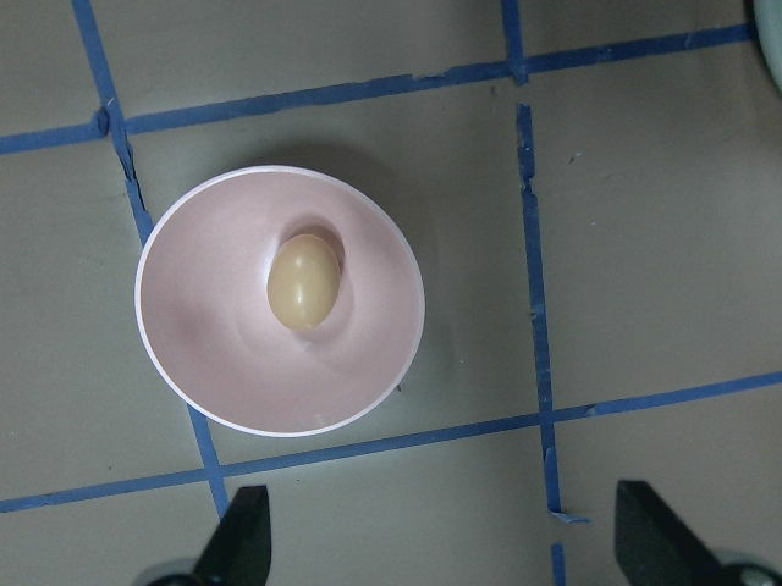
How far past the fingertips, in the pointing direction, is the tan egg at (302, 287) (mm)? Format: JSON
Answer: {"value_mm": 158}
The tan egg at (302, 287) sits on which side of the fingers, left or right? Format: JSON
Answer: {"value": "left"}
